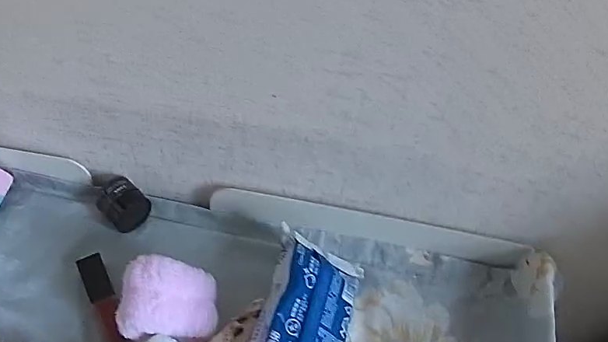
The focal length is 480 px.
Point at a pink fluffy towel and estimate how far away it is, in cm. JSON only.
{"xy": [166, 297], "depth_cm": 29.4}
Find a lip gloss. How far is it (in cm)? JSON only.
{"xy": [92, 272], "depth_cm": 34.2}
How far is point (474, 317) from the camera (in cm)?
34.3
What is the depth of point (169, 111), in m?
0.31
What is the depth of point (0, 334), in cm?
32.4
